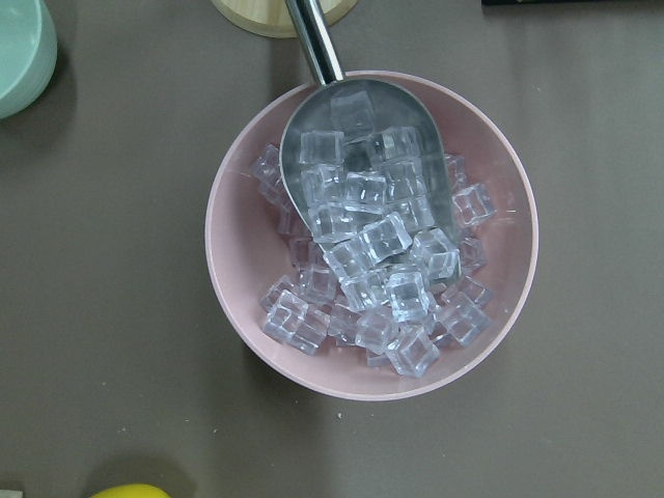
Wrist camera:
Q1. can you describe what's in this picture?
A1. a pink bowl of clear, ice-like cubes sits on a grey surface with a metal scoop resting in it, and parts of a mint green object and something yellow show at the edges.

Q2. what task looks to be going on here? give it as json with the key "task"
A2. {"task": "scooping clear cubes from a bowl"}

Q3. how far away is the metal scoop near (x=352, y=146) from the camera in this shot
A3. The metal scoop near (x=352, y=146) sits 30.4 centimetres from the camera.

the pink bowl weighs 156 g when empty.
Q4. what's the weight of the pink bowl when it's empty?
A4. the pink bowl weighs 156 g when empty.

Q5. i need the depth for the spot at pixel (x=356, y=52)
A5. The distance between the lens and the spot at pixel (x=356, y=52) is 40.1 centimetres.

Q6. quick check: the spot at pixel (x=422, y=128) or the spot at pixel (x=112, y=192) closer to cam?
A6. Depth-wise, of the spot at pixel (x=422, y=128) and the spot at pixel (x=112, y=192), the nearer is the spot at pixel (x=422, y=128).

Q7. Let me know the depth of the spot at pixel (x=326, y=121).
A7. The spot at pixel (x=326, y=121) is at a depth of 29.9 centimetres.

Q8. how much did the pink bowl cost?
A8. can't tell from the photo

